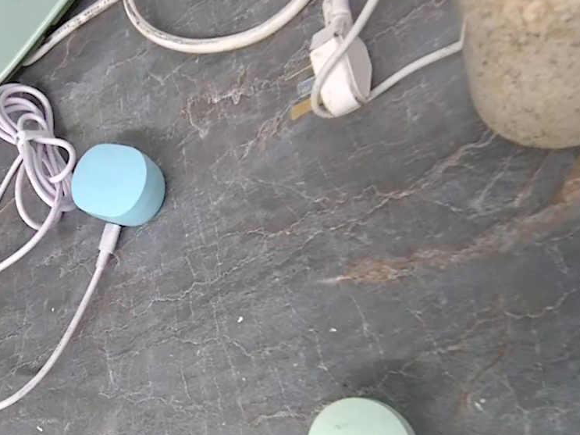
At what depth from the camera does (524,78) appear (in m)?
0.207

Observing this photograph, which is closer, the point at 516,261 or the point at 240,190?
the point at 516,261

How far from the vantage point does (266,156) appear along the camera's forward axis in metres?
0.326

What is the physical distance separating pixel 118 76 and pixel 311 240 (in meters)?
0.192

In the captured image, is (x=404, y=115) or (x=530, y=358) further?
(x=404, y=115)

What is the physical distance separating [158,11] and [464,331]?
28.0 cm

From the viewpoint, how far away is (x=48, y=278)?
1.158ft

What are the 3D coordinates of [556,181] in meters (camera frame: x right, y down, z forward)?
(0.112, -0.012, 0.269)

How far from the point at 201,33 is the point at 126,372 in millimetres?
210

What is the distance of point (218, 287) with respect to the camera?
302mm

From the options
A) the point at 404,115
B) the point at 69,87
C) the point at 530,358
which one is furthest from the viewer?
the point at 69,87

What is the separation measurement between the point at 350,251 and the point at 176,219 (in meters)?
0.114

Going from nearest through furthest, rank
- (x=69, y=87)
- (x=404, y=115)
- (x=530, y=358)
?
(x=530, y=358)
(x=404, y=115)
(x=69, y=87)

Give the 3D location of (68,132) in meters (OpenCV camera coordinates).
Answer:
(-0.168, -0.061, 0.382)

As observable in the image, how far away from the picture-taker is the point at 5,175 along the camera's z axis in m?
0.400

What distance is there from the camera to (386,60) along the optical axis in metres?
0.300

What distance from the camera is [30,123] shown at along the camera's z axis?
1.222 feet

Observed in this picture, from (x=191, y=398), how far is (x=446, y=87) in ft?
0.654

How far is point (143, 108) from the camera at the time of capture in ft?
1.203

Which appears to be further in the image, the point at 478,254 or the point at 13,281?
the point at 13,281

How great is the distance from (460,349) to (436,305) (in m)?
0.021

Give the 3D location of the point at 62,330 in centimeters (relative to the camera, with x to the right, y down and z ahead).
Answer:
(-15.3, 7.0, 32.5)

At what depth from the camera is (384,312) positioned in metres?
0.267
